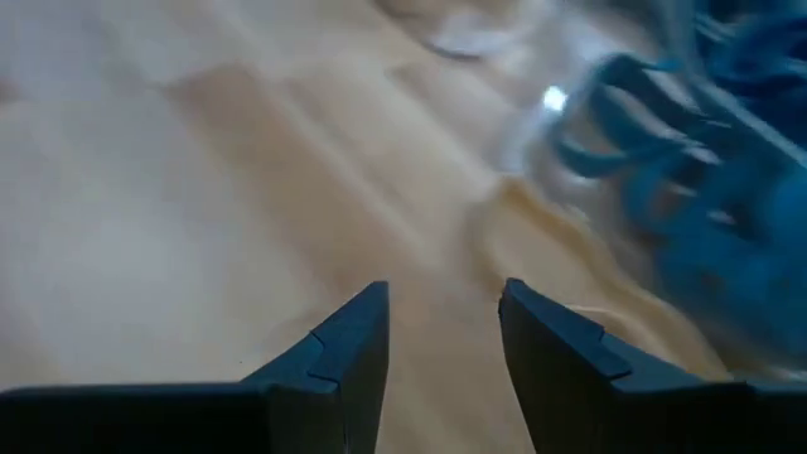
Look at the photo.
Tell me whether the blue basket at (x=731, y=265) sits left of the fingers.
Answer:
no
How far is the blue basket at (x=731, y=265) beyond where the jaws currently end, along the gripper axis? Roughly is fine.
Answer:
around 2 inches
